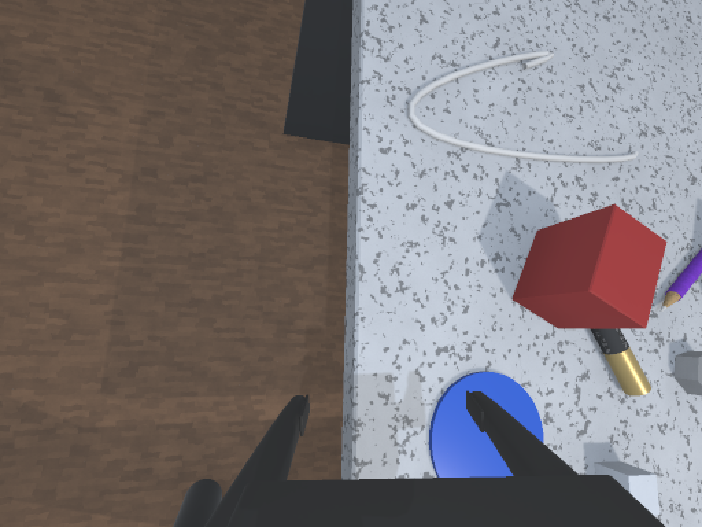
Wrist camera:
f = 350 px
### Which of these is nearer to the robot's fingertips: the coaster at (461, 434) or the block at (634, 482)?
coaster

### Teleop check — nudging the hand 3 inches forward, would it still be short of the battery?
Yes

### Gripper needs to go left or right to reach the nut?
right

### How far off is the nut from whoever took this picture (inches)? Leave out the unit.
11.5

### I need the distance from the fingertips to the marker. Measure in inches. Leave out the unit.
12.8

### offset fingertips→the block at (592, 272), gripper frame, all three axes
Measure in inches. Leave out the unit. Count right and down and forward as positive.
5.1, -1.8, 2.9

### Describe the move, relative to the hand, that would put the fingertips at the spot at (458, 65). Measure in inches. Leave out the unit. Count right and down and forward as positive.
2.9, -8.3, 6.7

